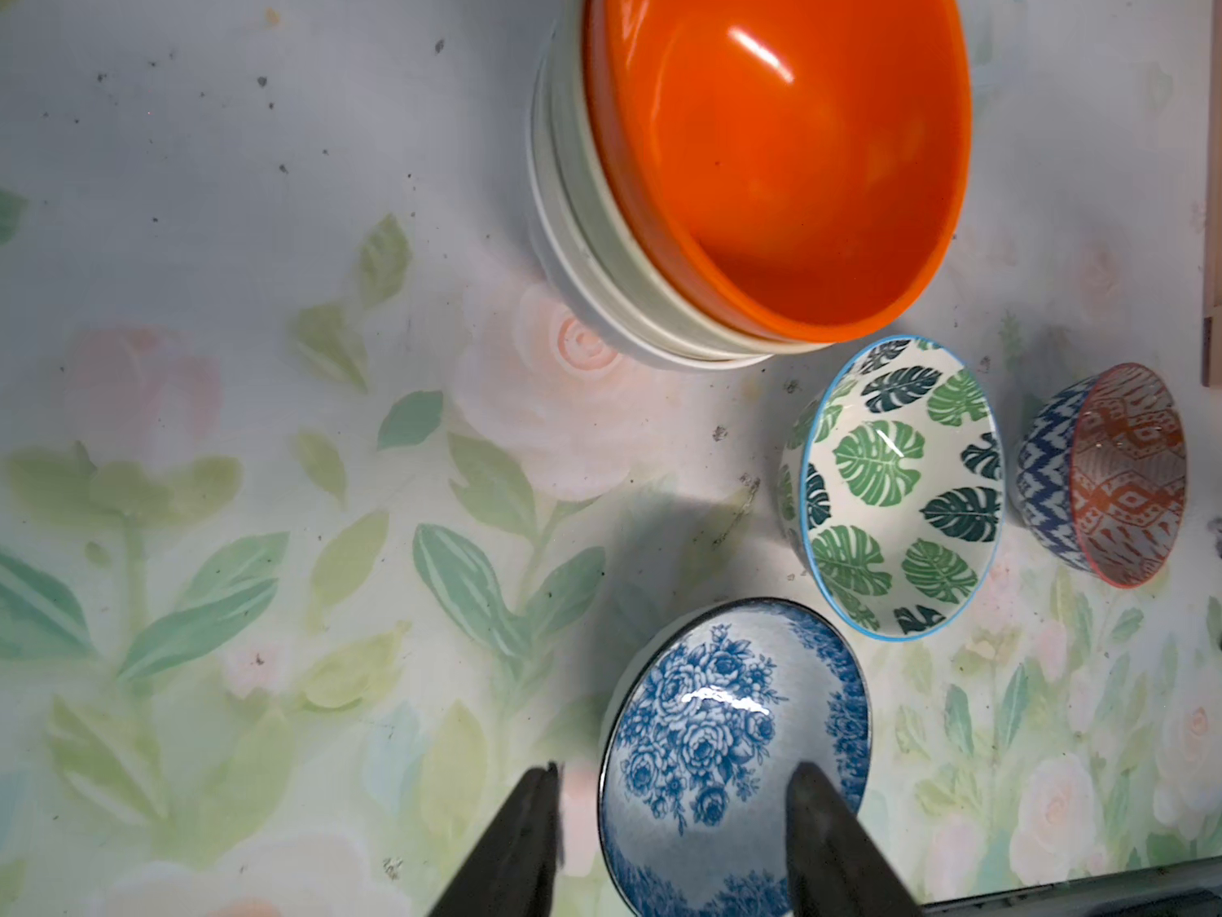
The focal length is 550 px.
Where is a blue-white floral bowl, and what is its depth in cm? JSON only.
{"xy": [732, 752], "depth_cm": 24.6}
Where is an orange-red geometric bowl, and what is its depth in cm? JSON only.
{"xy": [1122, 478], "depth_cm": 34.9}
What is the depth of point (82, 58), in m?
0.162
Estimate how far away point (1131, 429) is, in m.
0.340
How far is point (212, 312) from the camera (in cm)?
17.6
